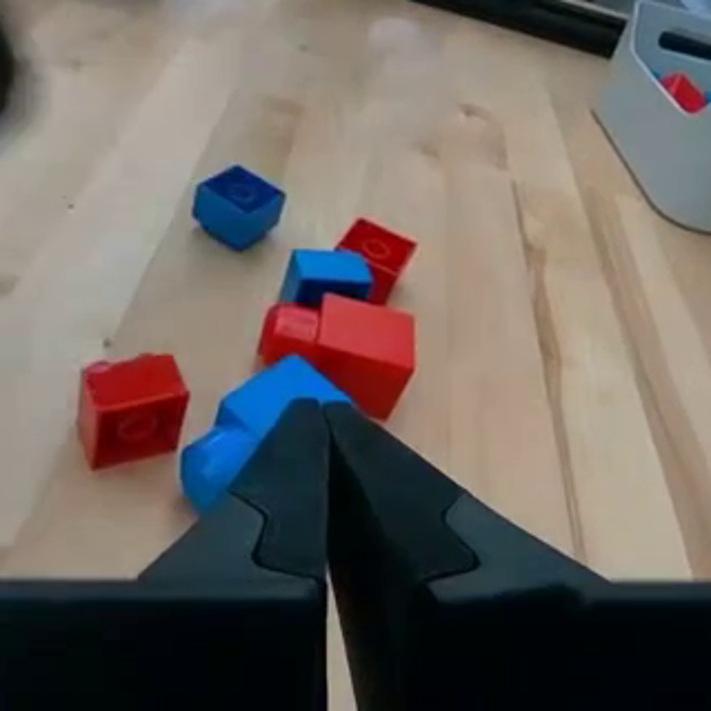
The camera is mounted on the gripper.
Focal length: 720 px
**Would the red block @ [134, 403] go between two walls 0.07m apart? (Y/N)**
Y.

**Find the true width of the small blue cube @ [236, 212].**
I'd put it at 0.039m.

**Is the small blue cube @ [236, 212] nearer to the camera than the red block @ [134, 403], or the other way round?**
The red block is nearer.

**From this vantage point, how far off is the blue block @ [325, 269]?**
It's about 0.297m away.

